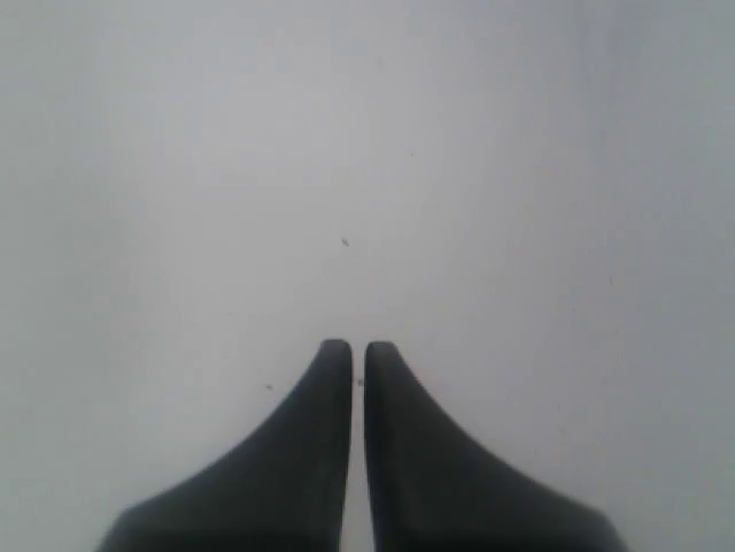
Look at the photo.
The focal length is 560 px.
Input: Any idea how far the point at (693,357) is from the point at (339,216) in cm? Reply in plain English.
Output: The direct distance between the point at (693,357) and the point at (339,216) works out to 32.8 centimetres.
Input: Tell me the distance from the camera to the point at (113,268). Report lengths in cm. Reply in plain English.
Output: In this image, the depth of the point at (113,268) is roughly 51.1 centimetres.
Input: depth from camera for the point at (496,477)
Report lengths in cm. Reply in plain English.
Output: The range from the camera to the point at (496,477) is 7.3 centimetres.
